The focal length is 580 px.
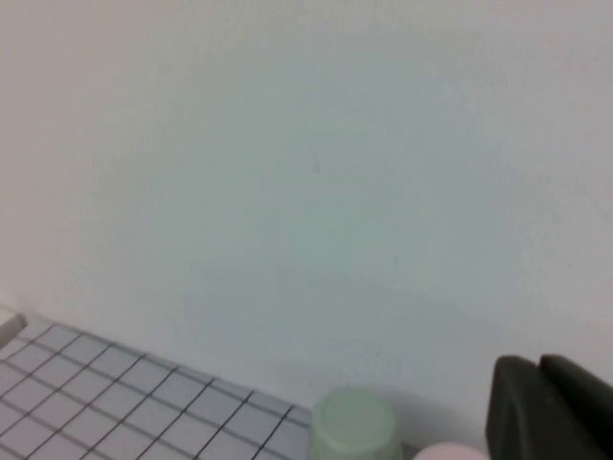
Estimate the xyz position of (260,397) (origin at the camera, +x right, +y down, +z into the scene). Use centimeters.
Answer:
(-3.7, 15.5, 56.0)

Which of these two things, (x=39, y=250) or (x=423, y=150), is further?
(x=39, y=250)

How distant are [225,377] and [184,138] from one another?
0.259 metres

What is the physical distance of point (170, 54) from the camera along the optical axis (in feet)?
1.392

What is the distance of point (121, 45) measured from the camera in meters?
0.443

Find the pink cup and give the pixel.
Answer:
(444,452)

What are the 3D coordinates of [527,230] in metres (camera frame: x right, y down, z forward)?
(0.141, -0.004, 0.359)

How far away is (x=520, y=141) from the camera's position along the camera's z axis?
13.17 inches

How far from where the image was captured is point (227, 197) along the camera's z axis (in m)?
0.468

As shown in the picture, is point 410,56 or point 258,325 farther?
point 258,325

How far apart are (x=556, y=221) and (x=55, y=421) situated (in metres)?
0.469

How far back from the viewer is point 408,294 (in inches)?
16.90

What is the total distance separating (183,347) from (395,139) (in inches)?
13.61

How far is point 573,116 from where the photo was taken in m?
0.316

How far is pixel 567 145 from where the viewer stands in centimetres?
32.3

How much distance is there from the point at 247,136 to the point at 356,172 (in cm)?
8.9

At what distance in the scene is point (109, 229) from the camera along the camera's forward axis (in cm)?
56.3

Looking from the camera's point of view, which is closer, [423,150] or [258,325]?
[423,150]
